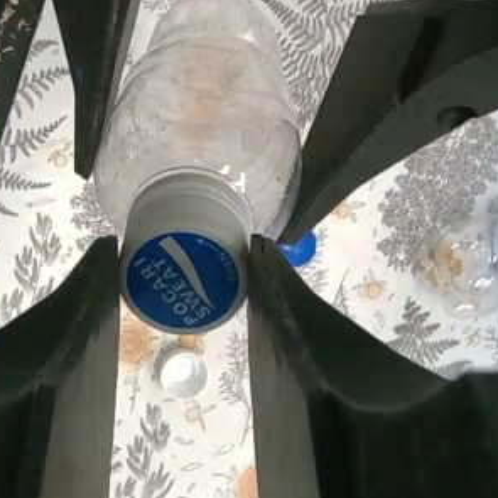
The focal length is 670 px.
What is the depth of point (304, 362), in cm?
8.0
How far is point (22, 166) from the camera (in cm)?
41.2
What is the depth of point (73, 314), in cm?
9.7
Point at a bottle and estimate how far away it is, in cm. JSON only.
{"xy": [492, 260], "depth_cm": 46.6}
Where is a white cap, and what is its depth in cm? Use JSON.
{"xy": [188, 221], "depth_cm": 14.1}
